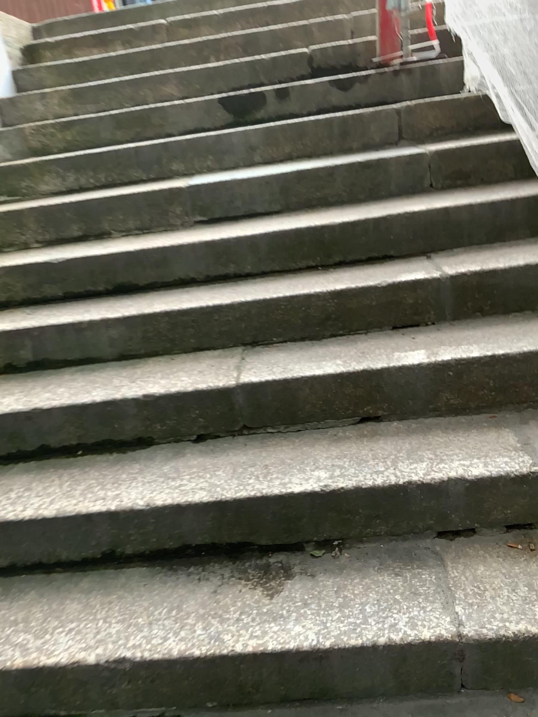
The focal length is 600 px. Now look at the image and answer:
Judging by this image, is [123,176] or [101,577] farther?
[123,176]

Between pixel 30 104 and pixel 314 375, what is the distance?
2.83 m

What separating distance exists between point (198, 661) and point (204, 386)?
0.79 m

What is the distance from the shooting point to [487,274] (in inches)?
79.5

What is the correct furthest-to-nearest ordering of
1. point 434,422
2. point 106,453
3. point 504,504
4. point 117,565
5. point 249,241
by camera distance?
point 249,241
point 106,453
point 434,422
point 117,565
point 504,504

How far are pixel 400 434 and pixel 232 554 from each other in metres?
0.60

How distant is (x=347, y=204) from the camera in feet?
8.27

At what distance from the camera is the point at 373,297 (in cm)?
205

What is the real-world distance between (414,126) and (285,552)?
208 cm

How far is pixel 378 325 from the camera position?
207 cm

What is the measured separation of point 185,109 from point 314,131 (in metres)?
0.87

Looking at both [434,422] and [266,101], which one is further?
[266,101]

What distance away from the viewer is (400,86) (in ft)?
10.3

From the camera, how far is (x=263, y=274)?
232cm

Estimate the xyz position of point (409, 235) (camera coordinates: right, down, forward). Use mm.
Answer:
(543, -444, 2293)

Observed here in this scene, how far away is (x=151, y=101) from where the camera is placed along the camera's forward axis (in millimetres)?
3436

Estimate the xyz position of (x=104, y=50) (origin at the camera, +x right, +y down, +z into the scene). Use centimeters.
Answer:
(-111, -203, 403)

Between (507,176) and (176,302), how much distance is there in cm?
149

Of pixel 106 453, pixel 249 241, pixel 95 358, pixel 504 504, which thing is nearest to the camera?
pixel 504 504

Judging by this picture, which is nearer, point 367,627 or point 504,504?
point 367,627

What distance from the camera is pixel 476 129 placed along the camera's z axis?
274cm

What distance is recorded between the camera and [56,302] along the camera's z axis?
2428mm

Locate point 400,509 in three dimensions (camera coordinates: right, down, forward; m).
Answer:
(0.35, 0.42, 1.57)
